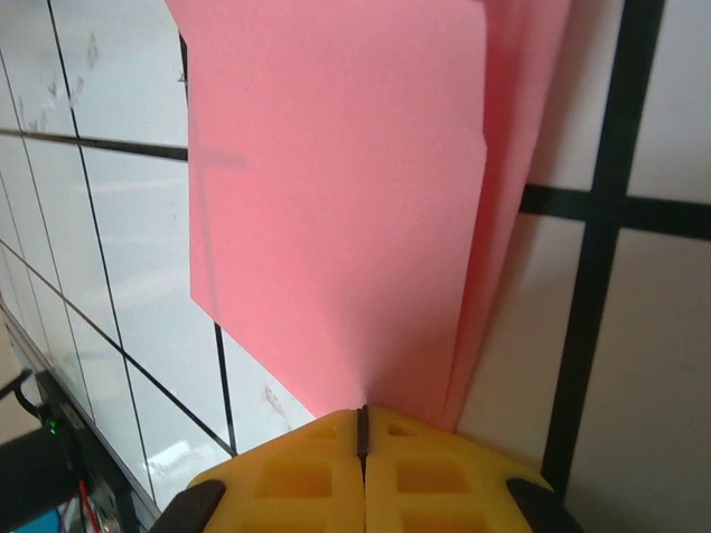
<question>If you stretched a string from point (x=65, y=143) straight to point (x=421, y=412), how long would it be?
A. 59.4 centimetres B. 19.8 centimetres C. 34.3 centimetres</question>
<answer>B. 19.8 centimetres</answer>
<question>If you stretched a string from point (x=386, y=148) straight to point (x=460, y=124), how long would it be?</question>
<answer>1.4 centimetres</answer>
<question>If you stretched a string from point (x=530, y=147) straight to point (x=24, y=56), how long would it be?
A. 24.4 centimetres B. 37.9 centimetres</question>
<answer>A. 24.4 centimetres</answer>
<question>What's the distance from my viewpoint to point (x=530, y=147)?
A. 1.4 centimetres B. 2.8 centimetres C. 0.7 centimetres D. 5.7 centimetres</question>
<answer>D. 5.7 centimetres</answer>
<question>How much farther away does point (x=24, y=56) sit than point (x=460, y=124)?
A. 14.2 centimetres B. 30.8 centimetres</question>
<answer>A. 14.2 centimetres</answer>
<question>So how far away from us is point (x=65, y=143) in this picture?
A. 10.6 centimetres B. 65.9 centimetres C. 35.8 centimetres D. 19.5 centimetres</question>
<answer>D. 19.5 centimetres</answer>
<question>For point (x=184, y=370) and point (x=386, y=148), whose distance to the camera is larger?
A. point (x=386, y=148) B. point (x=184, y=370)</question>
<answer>B. point (x=184, y=370)</answer>
